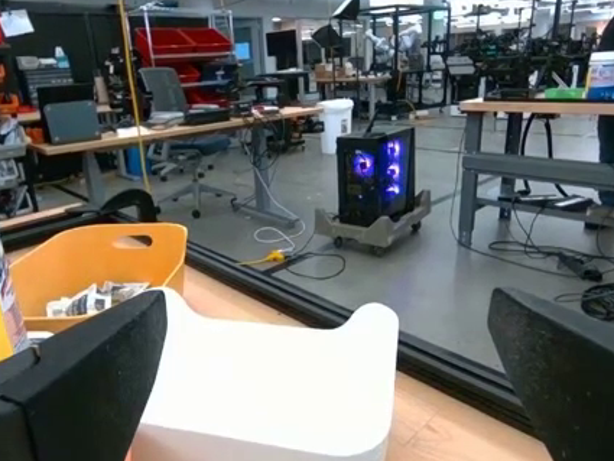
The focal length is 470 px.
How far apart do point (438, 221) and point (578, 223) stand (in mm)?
845

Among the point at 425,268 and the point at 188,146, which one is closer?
the point at 425,268

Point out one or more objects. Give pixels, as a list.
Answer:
- white tray (266,383)

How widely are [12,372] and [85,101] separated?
8.641ft

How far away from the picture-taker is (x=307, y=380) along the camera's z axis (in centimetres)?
28.7

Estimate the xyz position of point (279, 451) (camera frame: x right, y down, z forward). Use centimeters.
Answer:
(-1.4, 11.1, 23.4)

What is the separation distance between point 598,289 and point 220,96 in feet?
8.724

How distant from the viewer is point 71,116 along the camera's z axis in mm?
2309

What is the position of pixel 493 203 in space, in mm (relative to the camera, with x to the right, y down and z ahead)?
(1142, -170, 2944)

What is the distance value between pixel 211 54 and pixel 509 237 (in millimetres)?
2581

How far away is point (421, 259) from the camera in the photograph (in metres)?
2.705

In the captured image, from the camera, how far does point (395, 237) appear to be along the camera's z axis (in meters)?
2.950

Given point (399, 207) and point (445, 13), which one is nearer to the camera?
point (399, 207)

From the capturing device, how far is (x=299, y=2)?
5.109 meters

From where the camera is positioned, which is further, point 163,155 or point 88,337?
point 163,155

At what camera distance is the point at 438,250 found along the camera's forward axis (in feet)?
9.177

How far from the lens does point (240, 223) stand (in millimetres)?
3386

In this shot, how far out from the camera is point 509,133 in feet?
9.843
